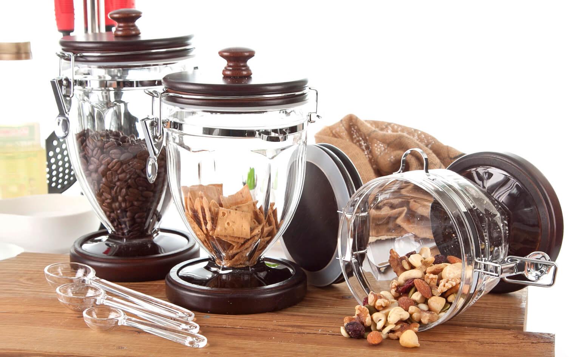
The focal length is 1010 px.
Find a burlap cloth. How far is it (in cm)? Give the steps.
Position in the image: (384, 146)
Edge pixels: (314, 136), (464, 154)
Apparent size = √((464 - 314)² + (154 - 136)²) = 151 px
Physical size ≈ 16.0 cm
Depth = focal length · physical size / apparent size = 1010 · 16.0 / 151 = 107.0 cm
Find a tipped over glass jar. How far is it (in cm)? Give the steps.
Position in the image: (449, 236)
Edge pixels: (341, 263), (560, 208)
Apparent size = √((560 - 341)² + (263 - 208)²) = 226 px
Physical size ≈ 18.6 cm
Depth = focal length · physical size / apparent size = 1010 · 18.6 / 226 = 83.1 cm
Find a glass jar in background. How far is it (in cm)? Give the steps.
Position in the image: (120, 143)
Edge pixels: (111, 13), (129, 279)
Apparent size = √((129 - 111)² + (279 - 13)²) = 267 px
Physical size ≈ 24.2 cm
Depth = focal length · physical size / apparent size = 1010 · 24.2 / 267 = 91.5 cm
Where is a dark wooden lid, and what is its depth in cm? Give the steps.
Position in the image: (235, 85)
Edge pixels: (162, 82), (306, 86)
Apparent size = √((306 - 162)² + (86 - 82)²) = 144 px
Physical size ≈ 11.5 cm
Depth = focal length · physical size / apparent size = 1010 · 11.5 / 144 = 80.7 cm
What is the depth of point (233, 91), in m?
0.793
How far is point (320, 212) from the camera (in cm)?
91.4
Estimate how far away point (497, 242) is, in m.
0.806
